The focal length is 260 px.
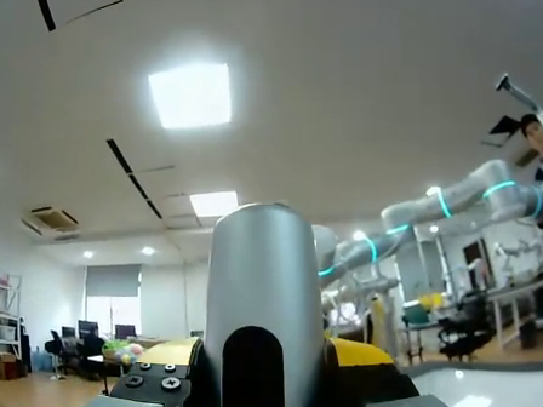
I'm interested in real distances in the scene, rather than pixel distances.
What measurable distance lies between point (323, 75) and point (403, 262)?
4.887 m

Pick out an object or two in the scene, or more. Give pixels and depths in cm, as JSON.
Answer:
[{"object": "probe", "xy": [263, 332], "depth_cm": 7.8}]

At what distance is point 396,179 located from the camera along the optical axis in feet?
11.113

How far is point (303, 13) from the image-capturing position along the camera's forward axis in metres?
1.356

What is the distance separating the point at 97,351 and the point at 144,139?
3960mm

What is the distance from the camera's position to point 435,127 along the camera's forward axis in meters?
2.419

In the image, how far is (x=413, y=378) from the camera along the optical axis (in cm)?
49.5

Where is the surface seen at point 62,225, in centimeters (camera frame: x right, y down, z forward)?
(-344.3, 26.0, 319.2)

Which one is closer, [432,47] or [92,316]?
[432,47]

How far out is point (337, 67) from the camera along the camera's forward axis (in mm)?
1783

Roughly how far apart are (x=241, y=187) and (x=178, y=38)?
2.027m

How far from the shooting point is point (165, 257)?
4.681 m

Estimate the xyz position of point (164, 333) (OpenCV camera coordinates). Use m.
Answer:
(-2.059, 2.438, 4.125)

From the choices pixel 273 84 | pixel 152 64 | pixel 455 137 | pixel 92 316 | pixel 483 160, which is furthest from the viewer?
pixel 92 316

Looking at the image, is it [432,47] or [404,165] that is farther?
[404,165]

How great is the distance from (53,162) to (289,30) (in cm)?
261.7

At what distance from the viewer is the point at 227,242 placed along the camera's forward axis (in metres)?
0.100

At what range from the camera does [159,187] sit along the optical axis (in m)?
2.878
